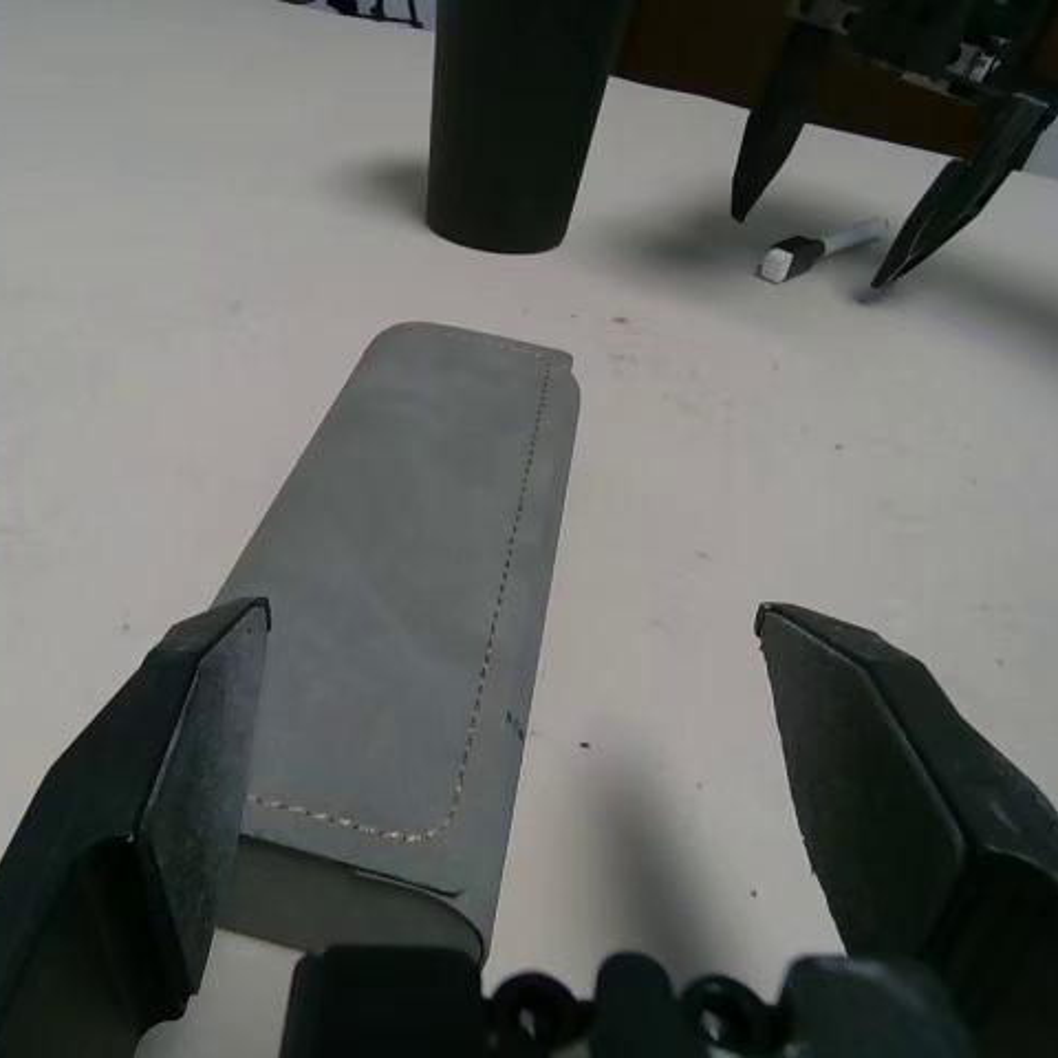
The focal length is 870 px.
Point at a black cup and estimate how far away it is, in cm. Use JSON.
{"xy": [521, 65], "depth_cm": 30.0}
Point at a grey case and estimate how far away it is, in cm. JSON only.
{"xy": [402, 549], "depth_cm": 15.9}
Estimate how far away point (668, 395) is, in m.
0.271
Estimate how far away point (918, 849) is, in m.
0.079
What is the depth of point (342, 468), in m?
0.176
